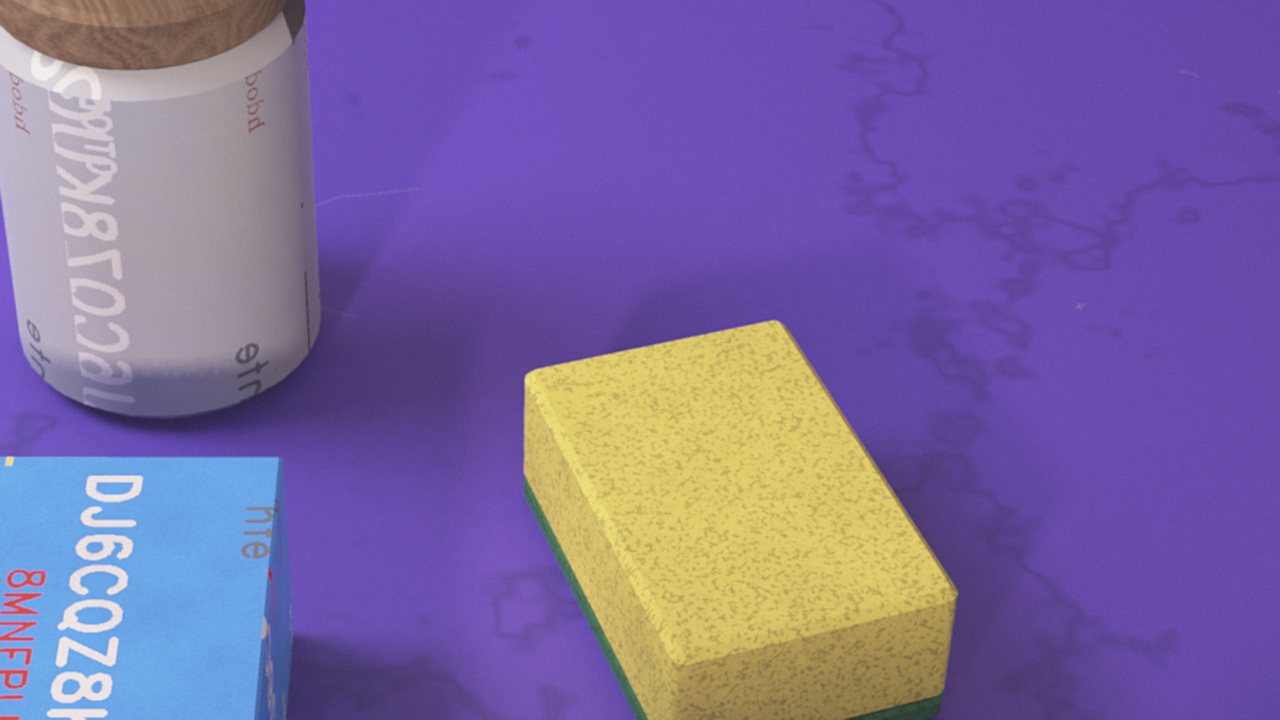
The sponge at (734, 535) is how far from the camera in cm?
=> Approx. 62.8cm.
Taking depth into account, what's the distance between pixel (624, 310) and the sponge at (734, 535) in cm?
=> Approx. 13.8cm.
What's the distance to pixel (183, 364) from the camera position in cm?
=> Approx. 69.5cm.
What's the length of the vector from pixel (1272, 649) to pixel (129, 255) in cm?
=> Approx. 28.5cm.
